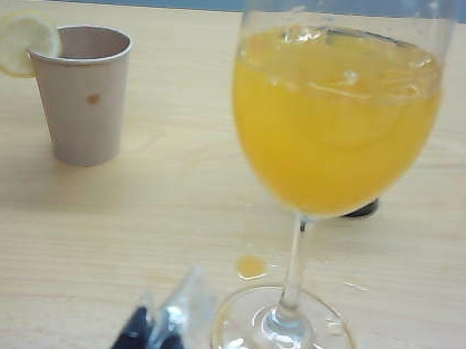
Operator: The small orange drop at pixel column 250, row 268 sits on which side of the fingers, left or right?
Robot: Right.
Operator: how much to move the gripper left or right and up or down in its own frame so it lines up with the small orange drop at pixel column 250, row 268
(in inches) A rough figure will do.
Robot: 2 inches to the right, then 6 inches down.
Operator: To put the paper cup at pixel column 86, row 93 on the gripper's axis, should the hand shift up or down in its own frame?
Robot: Down.
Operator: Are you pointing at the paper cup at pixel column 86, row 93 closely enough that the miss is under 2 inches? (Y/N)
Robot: N.
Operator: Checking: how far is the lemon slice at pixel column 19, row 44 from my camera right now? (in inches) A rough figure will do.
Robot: 14 inches.
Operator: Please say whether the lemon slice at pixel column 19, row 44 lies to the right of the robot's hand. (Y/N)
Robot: N.
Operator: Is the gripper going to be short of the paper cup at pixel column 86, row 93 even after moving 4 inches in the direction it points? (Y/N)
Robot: Y.
